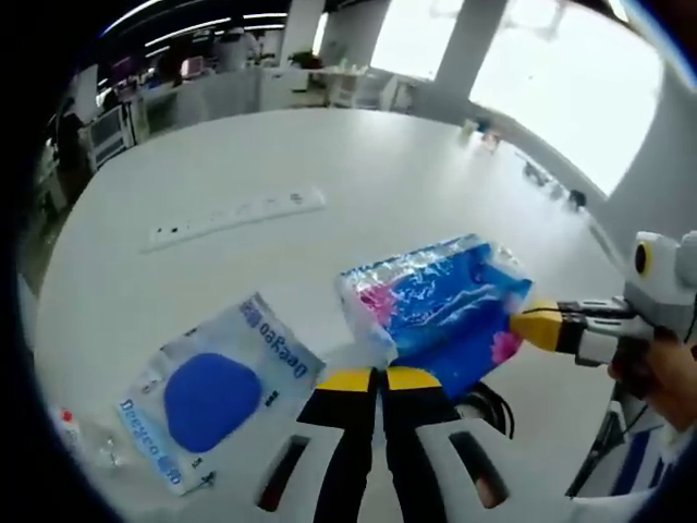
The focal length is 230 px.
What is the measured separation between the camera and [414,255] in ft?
0.532

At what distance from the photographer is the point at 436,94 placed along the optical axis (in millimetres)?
2077

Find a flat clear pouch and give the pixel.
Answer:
(212, 386)

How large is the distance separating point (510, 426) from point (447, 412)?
0.703ft

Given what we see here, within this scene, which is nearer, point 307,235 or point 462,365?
point 462,365

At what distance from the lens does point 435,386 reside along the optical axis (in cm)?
8.6

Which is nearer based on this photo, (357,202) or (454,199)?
(357,202)

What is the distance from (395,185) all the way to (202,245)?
0.343 m

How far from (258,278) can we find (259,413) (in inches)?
5.69

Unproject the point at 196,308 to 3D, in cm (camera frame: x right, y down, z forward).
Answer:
(-18.8, 4.4, 19.3)

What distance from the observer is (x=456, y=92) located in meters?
1.867

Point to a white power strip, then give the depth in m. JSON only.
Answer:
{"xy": [235, 216], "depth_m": 0.285}

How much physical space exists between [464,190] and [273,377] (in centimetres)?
51.1

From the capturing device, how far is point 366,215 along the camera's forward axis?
1.120 ft

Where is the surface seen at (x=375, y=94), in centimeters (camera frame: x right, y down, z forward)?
(4.6, -198.3, 210.2)

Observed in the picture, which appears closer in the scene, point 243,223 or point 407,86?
point 243,223

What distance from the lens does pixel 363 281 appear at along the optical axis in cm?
14.2

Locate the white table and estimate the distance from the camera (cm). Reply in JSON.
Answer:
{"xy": [436, 185], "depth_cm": 45.7}

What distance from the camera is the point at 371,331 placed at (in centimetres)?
12.7

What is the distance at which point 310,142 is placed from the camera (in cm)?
47.6
